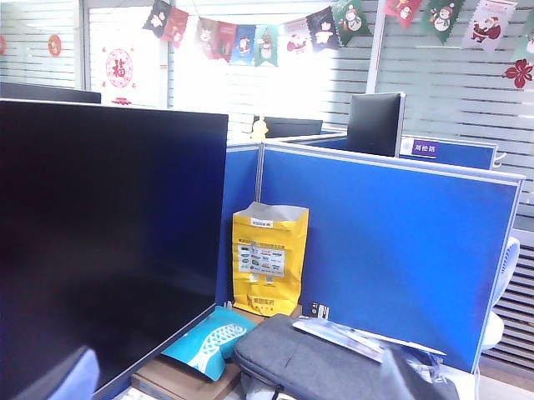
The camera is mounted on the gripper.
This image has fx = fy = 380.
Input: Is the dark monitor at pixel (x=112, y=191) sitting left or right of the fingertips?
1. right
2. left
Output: 2. left
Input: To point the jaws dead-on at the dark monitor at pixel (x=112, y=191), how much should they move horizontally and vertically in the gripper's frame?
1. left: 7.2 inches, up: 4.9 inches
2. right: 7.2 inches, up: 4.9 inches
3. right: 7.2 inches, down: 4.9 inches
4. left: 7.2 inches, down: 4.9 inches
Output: 4. left: 7.2 inches, down: 4.9 inches
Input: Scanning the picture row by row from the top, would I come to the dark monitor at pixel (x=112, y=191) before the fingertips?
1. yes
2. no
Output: 1. yes
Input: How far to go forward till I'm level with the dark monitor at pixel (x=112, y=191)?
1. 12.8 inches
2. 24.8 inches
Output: 1. 12.8 inches
